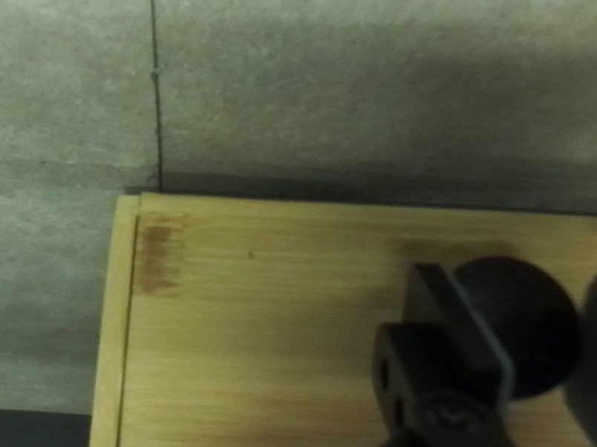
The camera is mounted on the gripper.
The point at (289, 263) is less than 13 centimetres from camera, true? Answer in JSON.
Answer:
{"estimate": false}
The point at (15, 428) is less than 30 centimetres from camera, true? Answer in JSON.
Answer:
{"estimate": false}
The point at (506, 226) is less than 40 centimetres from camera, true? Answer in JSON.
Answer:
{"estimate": true}
